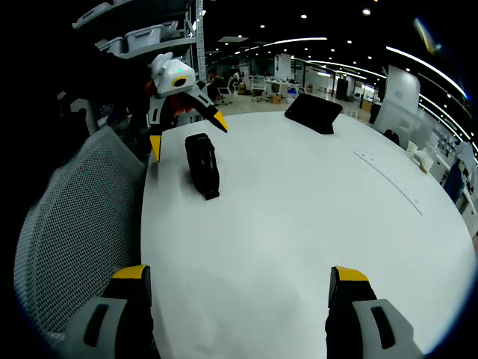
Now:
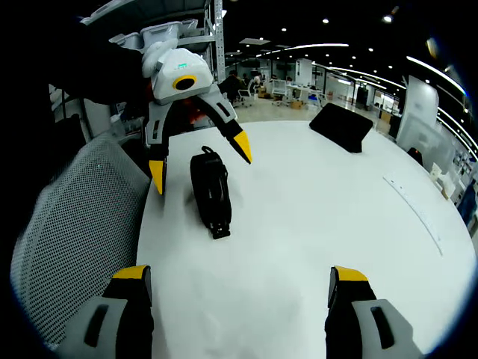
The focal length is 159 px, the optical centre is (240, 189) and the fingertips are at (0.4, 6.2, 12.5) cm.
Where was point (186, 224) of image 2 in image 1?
[182, 189]
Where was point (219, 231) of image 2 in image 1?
[211, 192]
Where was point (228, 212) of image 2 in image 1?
[217, 179]
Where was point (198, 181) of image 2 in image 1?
[192, 152]
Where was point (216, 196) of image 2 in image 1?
[207, 163]
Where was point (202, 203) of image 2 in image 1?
[196, 168]
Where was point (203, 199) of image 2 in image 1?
[196, 165]
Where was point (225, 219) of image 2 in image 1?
[214, 182]
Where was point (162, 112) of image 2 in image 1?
[159, 103]
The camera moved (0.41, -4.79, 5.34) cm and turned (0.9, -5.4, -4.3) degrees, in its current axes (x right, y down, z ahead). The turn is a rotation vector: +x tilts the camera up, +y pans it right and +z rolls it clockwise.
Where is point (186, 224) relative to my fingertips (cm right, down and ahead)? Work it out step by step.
Match in image 1: (182, 189)
Lens distortion: small
Corrected for the turn = (182, 189) rotated by (-0.9, 5.4, 4.3) degrees = (199, 188)
Parallax in y = 188 - 224 = -36 px
Pixels from centre = 188 - 189 = -1 px
Depth = (focal length * move down - pixels from centre * move ahead) / parallax = (159 * (-4.79) - (-1) * 5.34) / (-36) = (-761.61 - (-5.34)) / (-36) = -756.27 / (-36) = 21.0 cm
Right of the camera ≈ -7.6 cm
Down from the camera ≈ 4.9 cm
From the fingertips = (right, down, depth) - fingertips = (-7.6, 4.9, 21.0) - (0.4, 6.2, 12.5) = (-8.0, -1.3, 8.5) cm
Would the fingertips close on that exact spot? no
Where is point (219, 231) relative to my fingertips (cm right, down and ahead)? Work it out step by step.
Match in image 1: (211, 192)
Lens distortion: small
Corrected for the turn = (211, 192) rotated by (-0.9, 5.4, 4.3) degrees = (226, 193)
Parallax in y = 193 - 231 = -38 px
Pixels from centre = 193 - 189 = 4 px
Depth = (focal length * move down - pixels from centre * move ahead) / parallax = (159 * (-4.79) - 4 * 5.34) / (-38) = (-761.61 - 21.36) / (-38) = -782.97 / (-38) = 20.6 cm
Right of the camera ≈ -2.8 cm
Down from the camera ≈ 5.6 cm
From the fingertips = (right, down, depth) - fingertips = (-2.8, 5.6, 20.6) - (0.4, 6.2, 12.5) = (-3.2, -0.6, 8.1) cm
Would the fingertips close on that exact spot? no
